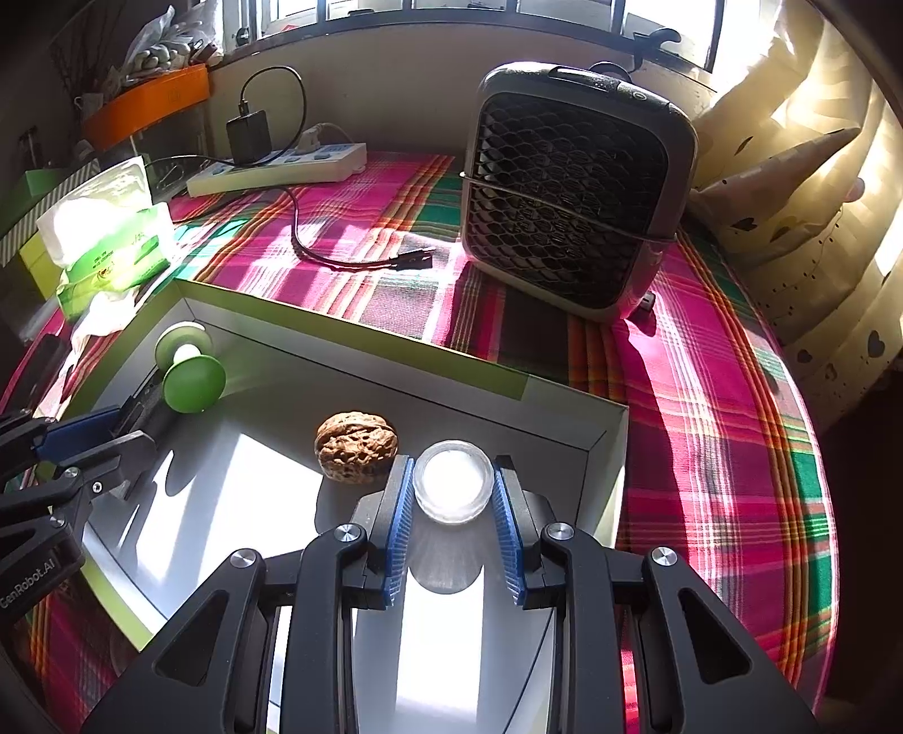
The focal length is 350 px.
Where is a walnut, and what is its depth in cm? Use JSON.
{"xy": [355, 447], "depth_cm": 11.3}
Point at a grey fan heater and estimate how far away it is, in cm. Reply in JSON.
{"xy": [578, 174], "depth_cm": 13.0}
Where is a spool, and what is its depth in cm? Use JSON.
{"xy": [183, 353], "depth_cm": 12.9}
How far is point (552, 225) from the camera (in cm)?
15.4
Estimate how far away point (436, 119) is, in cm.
38.2
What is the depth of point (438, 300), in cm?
19.2
